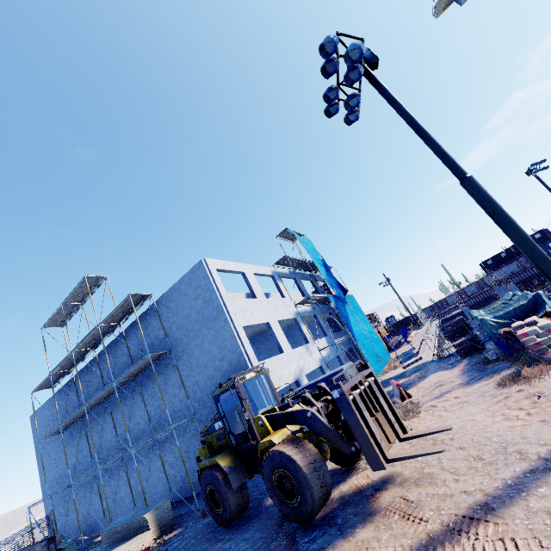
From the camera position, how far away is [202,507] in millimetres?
13172

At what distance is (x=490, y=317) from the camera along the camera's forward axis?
11.6m

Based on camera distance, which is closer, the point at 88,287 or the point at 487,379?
the point at 487,379

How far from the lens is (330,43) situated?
27.1ft

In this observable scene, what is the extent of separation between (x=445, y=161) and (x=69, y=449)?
3294cm

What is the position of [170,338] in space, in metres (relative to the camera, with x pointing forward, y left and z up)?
(17.86, 6.84, -4.10)

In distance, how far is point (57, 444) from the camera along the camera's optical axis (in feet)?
81.3

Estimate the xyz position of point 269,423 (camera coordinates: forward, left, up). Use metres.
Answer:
(9.04, 0.18, -4.84)

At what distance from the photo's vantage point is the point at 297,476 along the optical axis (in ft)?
23.4

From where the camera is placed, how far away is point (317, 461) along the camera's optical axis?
7.43 m

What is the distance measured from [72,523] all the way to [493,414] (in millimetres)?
31872

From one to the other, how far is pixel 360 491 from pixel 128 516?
511 inches

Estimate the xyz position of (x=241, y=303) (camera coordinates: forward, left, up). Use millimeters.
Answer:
(17078, 2108, -1734)

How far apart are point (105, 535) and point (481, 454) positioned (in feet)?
57.0

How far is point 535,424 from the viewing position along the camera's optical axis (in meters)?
6.53

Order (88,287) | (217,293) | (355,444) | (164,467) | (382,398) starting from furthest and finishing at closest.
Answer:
1. (88,287)
2. (164,467)
3. (217,293)
4. (382,398)
5. (355,444)

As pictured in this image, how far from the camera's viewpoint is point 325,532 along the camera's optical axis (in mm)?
6551

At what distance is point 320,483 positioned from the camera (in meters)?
7.12

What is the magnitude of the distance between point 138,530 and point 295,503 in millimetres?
10063

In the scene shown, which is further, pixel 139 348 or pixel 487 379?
pixel 139 348

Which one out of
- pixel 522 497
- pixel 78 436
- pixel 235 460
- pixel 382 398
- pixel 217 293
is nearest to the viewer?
pixel 522 497

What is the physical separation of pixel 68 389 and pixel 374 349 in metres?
28.1

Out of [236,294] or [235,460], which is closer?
[235,460]
